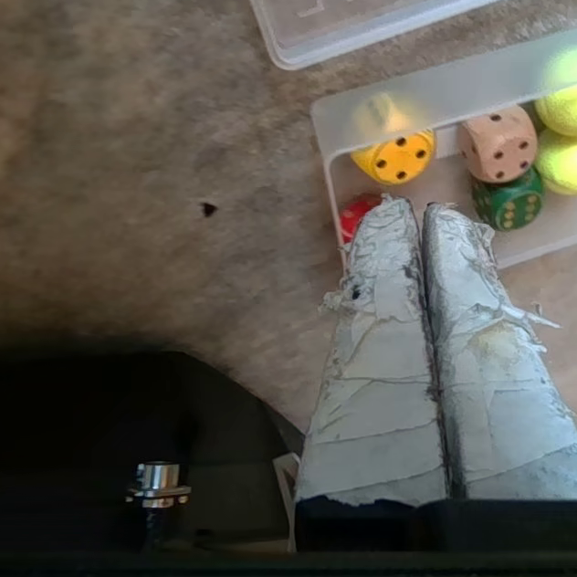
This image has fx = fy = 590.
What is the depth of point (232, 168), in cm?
45.5
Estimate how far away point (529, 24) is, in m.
0.449
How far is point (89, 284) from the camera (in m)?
0.490
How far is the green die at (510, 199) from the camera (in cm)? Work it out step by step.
Physical size ≈ 6.0 cm
Opposite edges: (475, 206), (543, 194)
Size in the image = √((543 − 475)² + (206 − 194)²) = 69 px
Distance = focal length × physical size ÷ size in the image = 590 × 6.0 ÷ 69 = 51.3 cm
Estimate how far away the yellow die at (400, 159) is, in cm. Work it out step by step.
Physical size ≈ 5.5 cm
Opposite edges: (363, 171), (433, 150)
Size in the image = √((433 − 363)² + (171 − 150)²) = 73 px
Distance = focal length × physical size ÷ size in the image = 590 × 5.5 ÷ 73 = 44.5 cm
